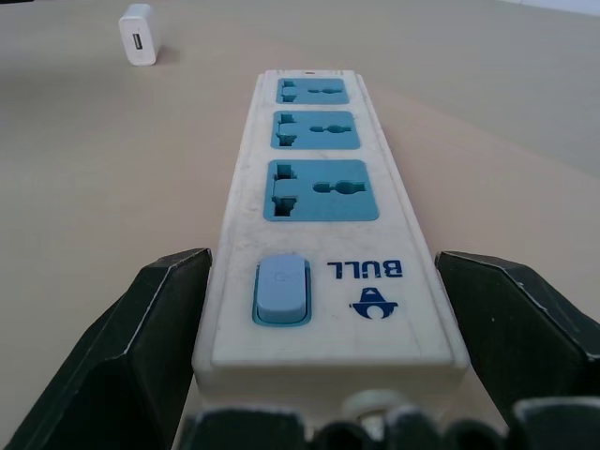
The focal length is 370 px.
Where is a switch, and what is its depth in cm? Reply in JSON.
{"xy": [282, 291], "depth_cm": 7.7}
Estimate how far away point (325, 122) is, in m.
0.143
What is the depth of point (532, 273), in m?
0.073
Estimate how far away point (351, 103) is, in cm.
16.1
